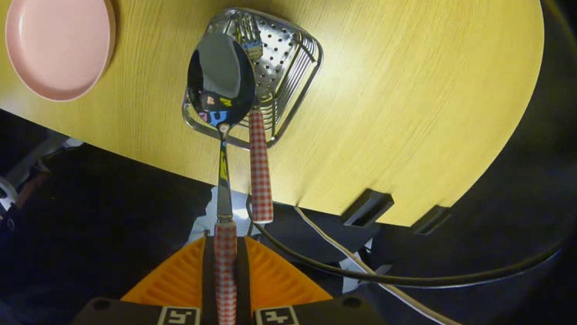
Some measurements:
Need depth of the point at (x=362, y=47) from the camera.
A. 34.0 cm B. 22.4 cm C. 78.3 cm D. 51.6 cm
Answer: B. 22.4 cm
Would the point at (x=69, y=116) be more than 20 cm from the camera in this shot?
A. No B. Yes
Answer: B. Yes
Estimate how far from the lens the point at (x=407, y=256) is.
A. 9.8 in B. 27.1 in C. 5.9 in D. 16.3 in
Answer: B. 27.1 in
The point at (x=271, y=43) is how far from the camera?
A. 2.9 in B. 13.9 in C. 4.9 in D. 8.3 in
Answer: D. 8.3 in
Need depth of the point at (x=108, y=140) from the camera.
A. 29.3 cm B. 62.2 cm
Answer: A. 29.3 cm
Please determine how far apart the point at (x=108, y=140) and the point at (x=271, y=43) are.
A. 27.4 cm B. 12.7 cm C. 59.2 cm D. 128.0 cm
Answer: A. 27.4 cm
